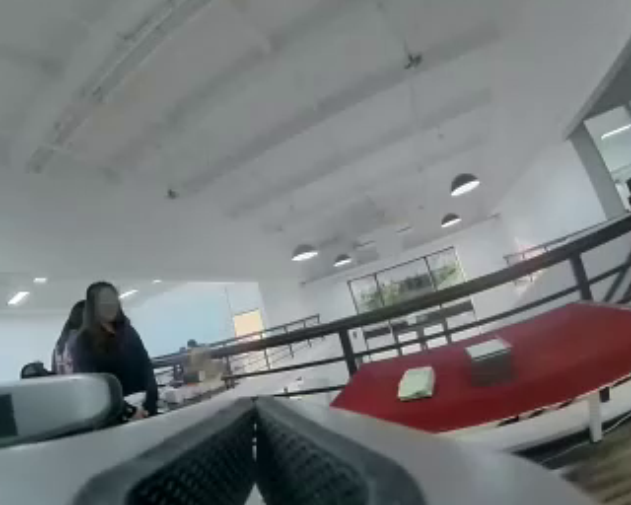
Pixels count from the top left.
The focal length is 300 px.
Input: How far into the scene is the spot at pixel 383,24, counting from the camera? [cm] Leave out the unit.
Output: 292.5
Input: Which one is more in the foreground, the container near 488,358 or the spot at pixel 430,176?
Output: container near 488,358
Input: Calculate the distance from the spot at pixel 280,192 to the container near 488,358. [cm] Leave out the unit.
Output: 531.8
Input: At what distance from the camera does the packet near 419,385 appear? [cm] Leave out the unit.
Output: 92.4
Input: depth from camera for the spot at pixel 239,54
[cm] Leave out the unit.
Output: 270.2
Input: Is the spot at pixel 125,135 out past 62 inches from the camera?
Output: yes
